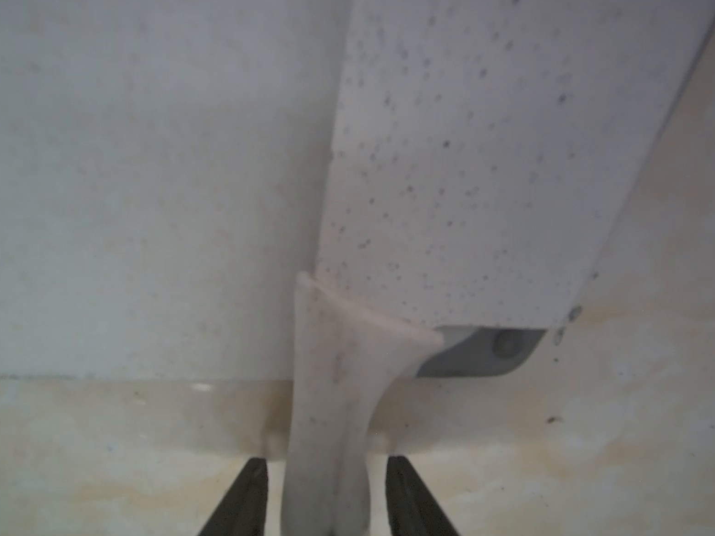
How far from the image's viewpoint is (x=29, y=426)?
7.7cm

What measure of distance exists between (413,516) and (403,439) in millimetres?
26

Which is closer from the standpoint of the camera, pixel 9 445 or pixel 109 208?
pixel 109 208

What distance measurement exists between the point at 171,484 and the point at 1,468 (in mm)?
51

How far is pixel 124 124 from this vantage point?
0.05 metres

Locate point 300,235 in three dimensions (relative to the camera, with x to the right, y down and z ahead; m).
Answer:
(-0.013, -0.006, 0.066)

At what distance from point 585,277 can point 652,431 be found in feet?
0.23

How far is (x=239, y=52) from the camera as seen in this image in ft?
0.17

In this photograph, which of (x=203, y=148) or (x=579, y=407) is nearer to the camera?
(x=203, y=148)

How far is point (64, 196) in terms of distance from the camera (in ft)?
0.18

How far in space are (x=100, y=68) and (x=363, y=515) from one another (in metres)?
0.11

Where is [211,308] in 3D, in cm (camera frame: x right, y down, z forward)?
(-3.5, 0.9, 7.1)

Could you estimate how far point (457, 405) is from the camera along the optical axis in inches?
3.72

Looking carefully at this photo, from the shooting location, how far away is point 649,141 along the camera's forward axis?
0.235ft

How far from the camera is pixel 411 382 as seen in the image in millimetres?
89

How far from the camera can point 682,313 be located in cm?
9.2

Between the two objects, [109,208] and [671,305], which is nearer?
[109,208]

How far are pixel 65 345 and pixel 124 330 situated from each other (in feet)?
0.05

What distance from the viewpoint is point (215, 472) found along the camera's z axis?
93 mm

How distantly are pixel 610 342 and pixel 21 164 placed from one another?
0.471ft

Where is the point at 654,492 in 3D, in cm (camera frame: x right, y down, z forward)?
(10.9, 7.8, 12.3)
